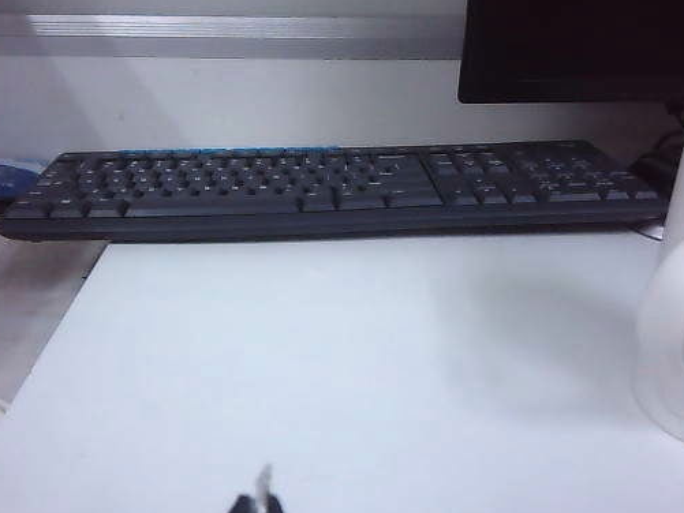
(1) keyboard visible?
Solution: Yes.
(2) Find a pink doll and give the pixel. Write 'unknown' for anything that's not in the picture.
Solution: unknown
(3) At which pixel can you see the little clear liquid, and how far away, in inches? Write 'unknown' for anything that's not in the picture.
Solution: unknown
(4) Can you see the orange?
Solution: No.
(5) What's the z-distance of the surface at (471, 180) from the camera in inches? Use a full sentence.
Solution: As far as I can tell, the surface at (471, 180) is 17.8 inches from the camera.
